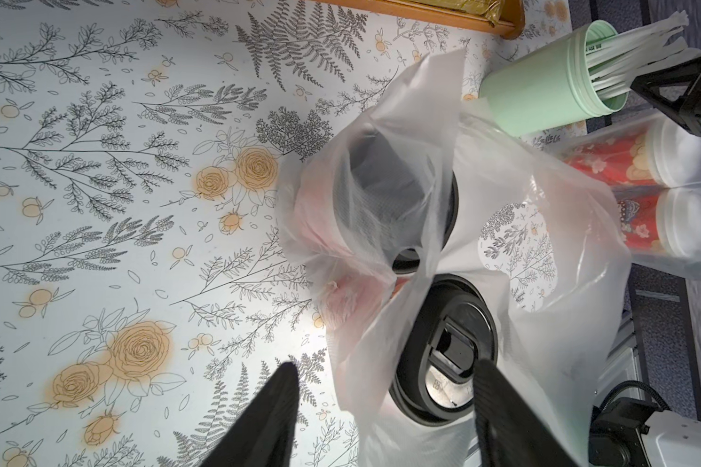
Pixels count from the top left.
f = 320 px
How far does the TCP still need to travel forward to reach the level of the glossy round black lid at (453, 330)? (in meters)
About 0.077 meters
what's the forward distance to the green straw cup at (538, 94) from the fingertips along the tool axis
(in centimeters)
About 35.2 centimeters
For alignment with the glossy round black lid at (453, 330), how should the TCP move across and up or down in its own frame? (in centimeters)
Right: 4.5 centimeters; down: 7.1 centimeters
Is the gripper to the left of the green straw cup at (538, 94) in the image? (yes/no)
Yes
